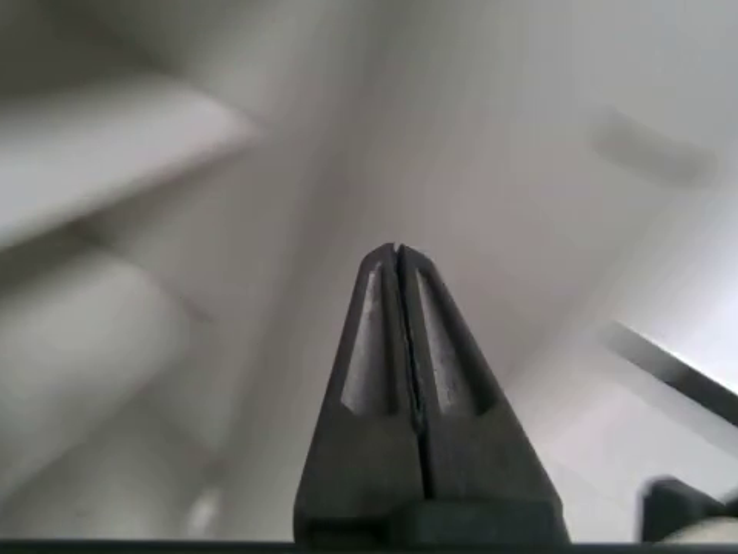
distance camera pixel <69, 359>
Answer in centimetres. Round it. 22 centimeters
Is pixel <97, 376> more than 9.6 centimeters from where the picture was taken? Yes
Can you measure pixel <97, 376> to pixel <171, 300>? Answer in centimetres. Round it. 5 centimeters
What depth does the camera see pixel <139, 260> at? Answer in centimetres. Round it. 25 centimeters
